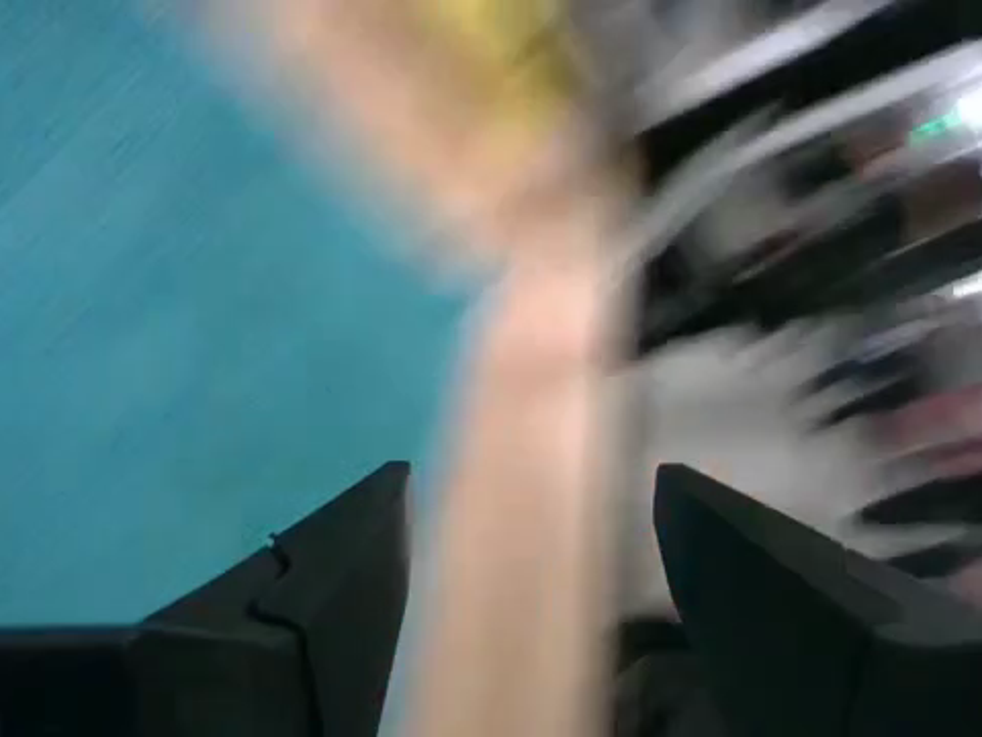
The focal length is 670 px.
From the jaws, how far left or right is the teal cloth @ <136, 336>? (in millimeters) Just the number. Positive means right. -102
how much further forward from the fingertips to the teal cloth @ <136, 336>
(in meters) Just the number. 0.073
